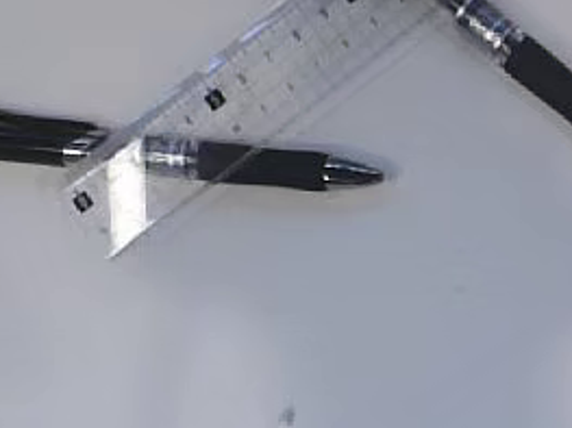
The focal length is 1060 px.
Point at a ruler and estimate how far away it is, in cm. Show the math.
Position in the image: (279, 74)
Endpoints: (269, 14), (335, 94)
Apparent size = √((335 - 269)² + (94 - 14)²) = 104 px
True size ≈ 2.9 cm
Depth = focal length · true size / apparent size = 1060 · 2.9 / 104 = 29.6 cm
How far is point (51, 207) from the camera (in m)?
0.33
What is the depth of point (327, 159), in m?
0.30
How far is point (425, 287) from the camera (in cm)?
30.9
